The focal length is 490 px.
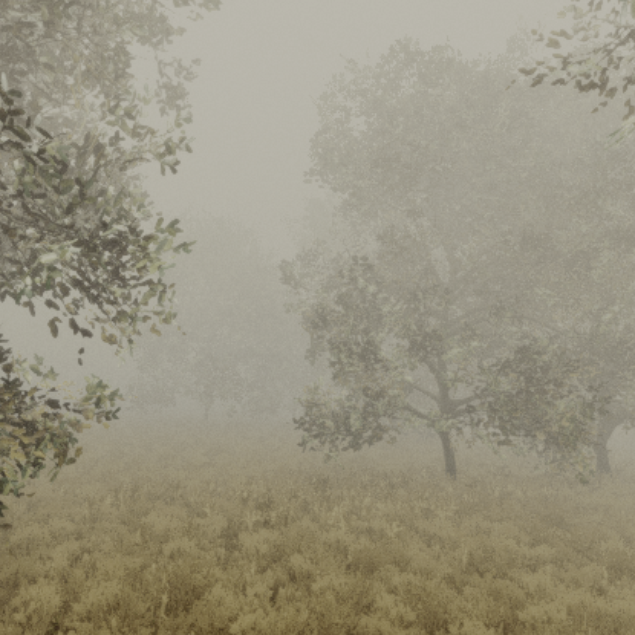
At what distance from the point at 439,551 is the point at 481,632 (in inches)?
157

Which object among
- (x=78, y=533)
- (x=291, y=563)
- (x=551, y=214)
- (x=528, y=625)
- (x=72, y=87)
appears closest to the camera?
(x=528, y=625)

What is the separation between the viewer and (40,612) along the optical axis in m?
5.77

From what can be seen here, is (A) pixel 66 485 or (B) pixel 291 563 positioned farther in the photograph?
(A) pixel 66 485

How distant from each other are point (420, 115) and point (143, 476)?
44.5 feet

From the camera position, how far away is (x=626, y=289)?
45.5ft

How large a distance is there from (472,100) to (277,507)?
1367 centimetres

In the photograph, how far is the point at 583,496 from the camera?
15.7 meters

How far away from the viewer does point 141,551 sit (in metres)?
7.89

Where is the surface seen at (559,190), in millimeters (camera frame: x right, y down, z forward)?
(7066, -3818, 15265)

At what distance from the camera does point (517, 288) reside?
691 inches

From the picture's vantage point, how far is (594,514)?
12.9 meters

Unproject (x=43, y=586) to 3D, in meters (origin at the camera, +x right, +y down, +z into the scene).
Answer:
(-3.40, 3.31, 5.84)

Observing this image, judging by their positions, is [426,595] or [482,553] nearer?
[426,595]

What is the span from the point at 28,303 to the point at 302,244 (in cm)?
3257

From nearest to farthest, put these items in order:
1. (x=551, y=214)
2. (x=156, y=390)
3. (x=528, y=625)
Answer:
(x=528, y=625) → (x=551, y=214) → (x=156, y=390)

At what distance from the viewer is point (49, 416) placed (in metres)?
7.39

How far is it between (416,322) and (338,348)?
420cm

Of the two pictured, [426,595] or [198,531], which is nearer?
[426,595]

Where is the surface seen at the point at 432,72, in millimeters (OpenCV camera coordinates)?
(3234, -7127, 14346)

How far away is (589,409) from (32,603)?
12.5 m

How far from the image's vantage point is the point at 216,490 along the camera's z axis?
14.5 meters

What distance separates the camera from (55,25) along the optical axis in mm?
5647
